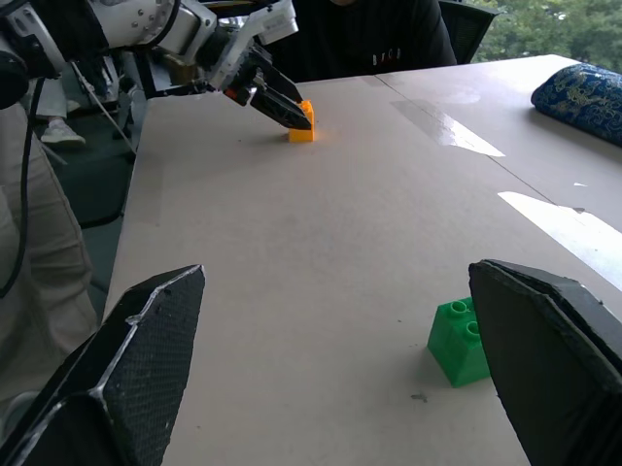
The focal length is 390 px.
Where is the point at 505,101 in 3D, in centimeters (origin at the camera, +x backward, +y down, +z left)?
(-57.2, -19.9, -30.1)

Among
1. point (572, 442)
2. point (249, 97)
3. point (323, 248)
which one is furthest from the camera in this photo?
point (249, 97)

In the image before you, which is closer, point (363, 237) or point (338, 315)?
point (338, 315)

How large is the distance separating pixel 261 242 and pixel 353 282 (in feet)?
0.283

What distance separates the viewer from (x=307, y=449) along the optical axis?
190 mm

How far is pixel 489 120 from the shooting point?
51.5cm

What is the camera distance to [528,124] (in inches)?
19.84

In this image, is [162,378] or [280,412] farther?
[280,412]

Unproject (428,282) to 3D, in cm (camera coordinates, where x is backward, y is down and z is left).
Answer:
(-28.0, 3.6, -8.9)

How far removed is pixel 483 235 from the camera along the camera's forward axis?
323 millimetres

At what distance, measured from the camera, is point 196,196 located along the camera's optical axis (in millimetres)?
377

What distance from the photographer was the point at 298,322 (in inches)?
9.96

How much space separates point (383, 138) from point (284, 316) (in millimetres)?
299

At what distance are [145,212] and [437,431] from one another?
29.7 cm

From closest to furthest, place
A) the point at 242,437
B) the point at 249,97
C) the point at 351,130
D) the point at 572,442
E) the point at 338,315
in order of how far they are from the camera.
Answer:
the point at 572,442
the point at 242,437
the point at 338,315
the point at 249,97
the point at 351,130

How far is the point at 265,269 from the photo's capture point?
294 mm

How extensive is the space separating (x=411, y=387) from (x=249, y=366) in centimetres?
9.4

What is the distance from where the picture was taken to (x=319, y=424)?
0.200 meters

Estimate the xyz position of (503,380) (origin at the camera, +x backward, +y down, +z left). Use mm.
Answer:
(-82, 32, -43)

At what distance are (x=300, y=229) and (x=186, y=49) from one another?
227 millimetres

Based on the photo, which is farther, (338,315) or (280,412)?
(338,315)

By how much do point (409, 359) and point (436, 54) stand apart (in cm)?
74.7

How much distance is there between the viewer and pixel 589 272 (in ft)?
0.937
